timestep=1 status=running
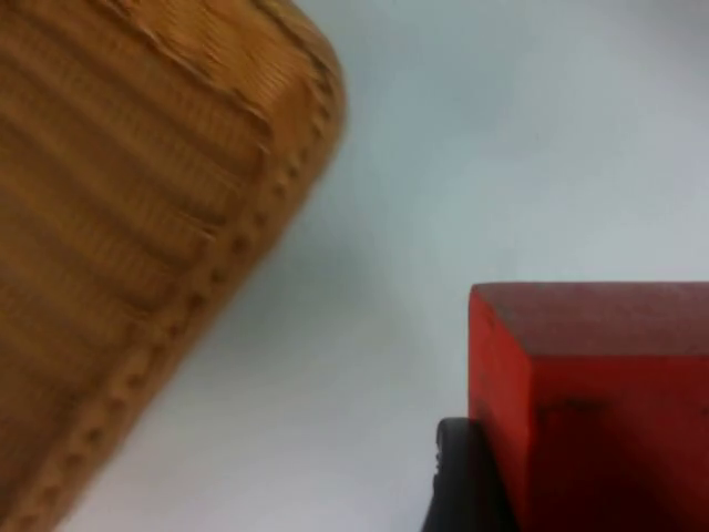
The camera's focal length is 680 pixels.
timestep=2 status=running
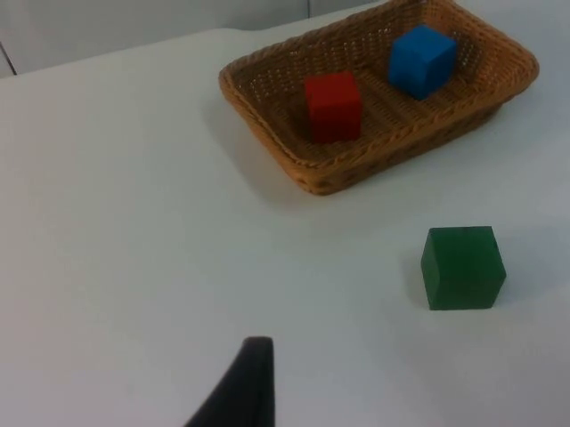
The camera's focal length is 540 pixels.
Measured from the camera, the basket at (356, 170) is 20 inches away.
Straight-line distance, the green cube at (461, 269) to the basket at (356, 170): 6 inches.
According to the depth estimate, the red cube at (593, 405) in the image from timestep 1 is 3 inches from the camera.
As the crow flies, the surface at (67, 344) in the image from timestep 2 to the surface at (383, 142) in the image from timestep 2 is 12 inches.
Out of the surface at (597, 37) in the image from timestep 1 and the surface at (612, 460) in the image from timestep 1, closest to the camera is the surface at (612, 460) in the image from timestep 1.
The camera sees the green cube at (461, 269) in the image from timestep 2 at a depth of 17 inches.
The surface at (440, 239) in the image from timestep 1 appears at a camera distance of 12 inches.
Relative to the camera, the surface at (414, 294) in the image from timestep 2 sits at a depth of 18 inches.
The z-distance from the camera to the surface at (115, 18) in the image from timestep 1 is 12 inches.
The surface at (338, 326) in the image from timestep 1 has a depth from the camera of 12 inches.
